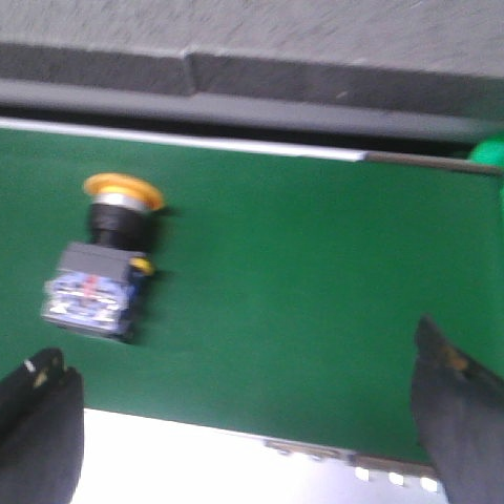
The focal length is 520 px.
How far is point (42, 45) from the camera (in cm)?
29.9
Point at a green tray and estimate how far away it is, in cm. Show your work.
Pixel: (303, 267)
Edges: (193, 422), (218, 149)
Span in pixels = √((218 − 193)² + (422 − 149)²) = 274 px
Actual span ≈ 14.3 cm
Depth = focal length × actual span ÷ span in pixels = 520 × 14.3 ÷ 274 = 27.1 cm
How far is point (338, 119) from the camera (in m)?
0.330
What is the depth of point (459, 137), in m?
0.337
